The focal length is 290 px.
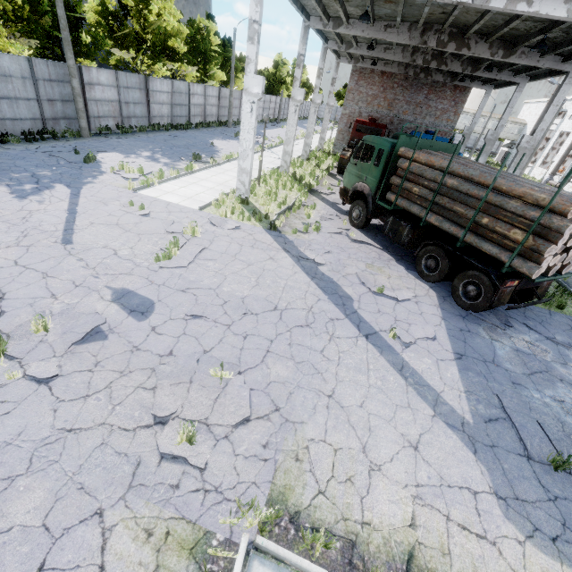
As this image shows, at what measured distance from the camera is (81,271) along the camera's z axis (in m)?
7.15

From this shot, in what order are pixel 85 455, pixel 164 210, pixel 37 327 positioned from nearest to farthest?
pixel 85 455, pixel 37 327, pixel 164 210

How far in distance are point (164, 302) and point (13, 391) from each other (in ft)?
9.61

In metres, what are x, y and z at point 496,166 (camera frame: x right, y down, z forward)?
(36.89, -20.91, 50.12)

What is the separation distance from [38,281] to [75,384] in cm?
339

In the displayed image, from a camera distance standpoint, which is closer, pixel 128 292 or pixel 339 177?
pixel 128 292

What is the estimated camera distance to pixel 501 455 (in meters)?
4.99

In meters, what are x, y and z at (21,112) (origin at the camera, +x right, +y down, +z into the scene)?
(-14.20, -9.31, 15.32)

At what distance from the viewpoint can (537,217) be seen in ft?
22.0

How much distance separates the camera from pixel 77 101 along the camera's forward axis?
17031 mm

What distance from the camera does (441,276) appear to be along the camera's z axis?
9375mm

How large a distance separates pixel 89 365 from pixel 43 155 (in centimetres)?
1453

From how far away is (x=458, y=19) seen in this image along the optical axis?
41.7 ft

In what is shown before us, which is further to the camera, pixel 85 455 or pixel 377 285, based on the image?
pixel 377 285

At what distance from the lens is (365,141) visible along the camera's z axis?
11.8m

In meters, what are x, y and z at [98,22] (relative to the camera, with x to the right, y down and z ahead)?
(-13.33, -18.74, 20.36)

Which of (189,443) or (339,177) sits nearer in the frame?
(189,443)

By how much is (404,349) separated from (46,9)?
87.9ft

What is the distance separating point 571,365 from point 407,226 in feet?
19.1

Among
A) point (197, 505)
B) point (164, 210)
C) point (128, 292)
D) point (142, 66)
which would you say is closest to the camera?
point (197, 505)

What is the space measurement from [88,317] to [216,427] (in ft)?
11.5

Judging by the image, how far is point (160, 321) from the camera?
6.21m

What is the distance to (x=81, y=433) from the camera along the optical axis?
4121 millimetres
